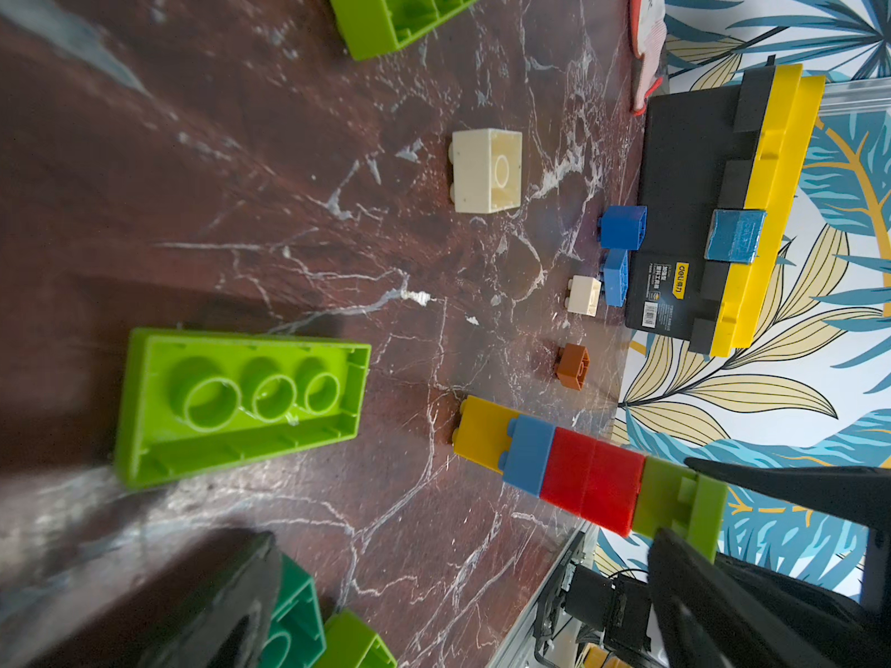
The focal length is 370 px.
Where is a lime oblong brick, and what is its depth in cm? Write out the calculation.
Location: (243, 398)
Edge pixels: (120, 408), (359, 422)
Size in pixels = sqrt((359 - 120)^2 + (422 - 408)^2) = 239 px
Real size: about 6.5 cm
Depth = focal length * real size / size in pixels = 370 * 6.5 / 239 = 10.1 cm
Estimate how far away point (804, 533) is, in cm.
64.6
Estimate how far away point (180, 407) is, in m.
0.087
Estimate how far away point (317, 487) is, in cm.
14.1
